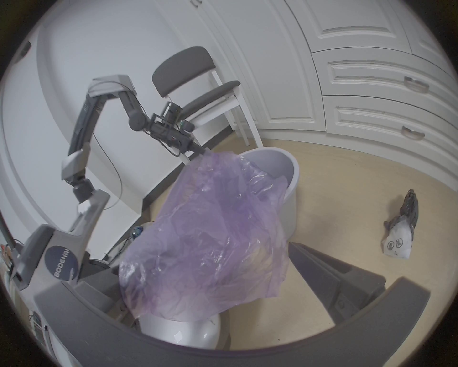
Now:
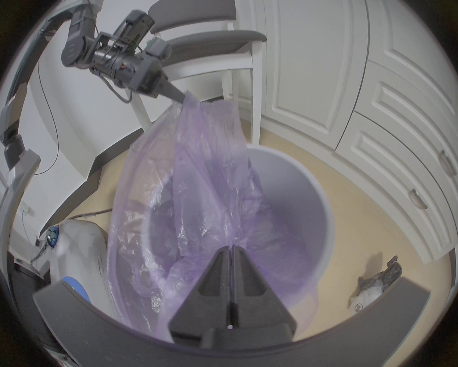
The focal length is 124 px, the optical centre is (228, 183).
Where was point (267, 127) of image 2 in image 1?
[269, 136]
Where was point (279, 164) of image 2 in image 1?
[269, 153]
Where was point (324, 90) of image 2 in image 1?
[295, 92]
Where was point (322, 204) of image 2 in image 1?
[291, 161]
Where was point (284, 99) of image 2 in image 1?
[273, 111]
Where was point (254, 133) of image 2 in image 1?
[258, 144]
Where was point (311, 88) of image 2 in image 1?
[286, 95]
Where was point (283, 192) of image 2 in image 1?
[279, 169]
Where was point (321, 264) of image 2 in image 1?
[291, 182]
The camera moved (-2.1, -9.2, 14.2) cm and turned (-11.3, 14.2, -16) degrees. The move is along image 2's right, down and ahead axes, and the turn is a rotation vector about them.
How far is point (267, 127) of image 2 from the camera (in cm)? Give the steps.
Match in image 1: (269, 136)
Lens distortion: too large to triangulate
Depth by eye ≈ 66.9 cm
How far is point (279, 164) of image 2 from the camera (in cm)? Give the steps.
Match in image 1: (269, 153)
Lens distortion: small
With the camera's turn undone = (269, 153) rotated by (11.3, -14.2, 16) degrees = (249, 137)
Disparity in x = 249 - 279 = -30 px
Pixels from centre = 249 - 228 = 21 px
Depth = (focal length · move right - pixels from centre · move ahead) / disparity = (124 · (-2.1) - 21 · 14.2) / (-30) = (-260.4 - 298.2) / (-30) = -558.6 / (-30) = 18.6 cm
